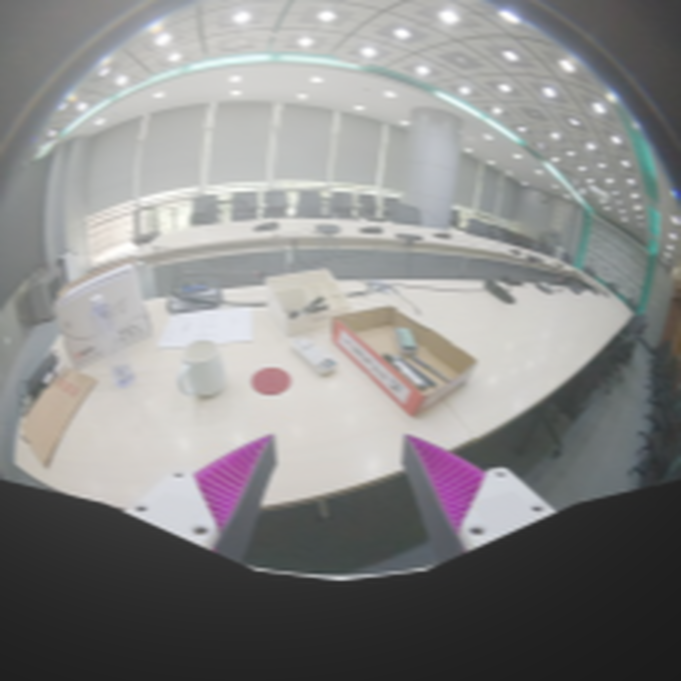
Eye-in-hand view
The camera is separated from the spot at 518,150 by 368 cm.
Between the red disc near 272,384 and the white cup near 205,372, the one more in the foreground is the white cup.
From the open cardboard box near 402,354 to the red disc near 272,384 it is 36 cm.
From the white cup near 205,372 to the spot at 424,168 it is 480 cm.
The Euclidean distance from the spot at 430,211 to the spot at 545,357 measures 416 cm.
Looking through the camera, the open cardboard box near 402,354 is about 72 cm away.
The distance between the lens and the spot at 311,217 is 488 cm.
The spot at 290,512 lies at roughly 113 cm from the camera.
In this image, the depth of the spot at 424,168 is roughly 377 cm.
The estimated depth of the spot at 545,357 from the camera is 80 cm.
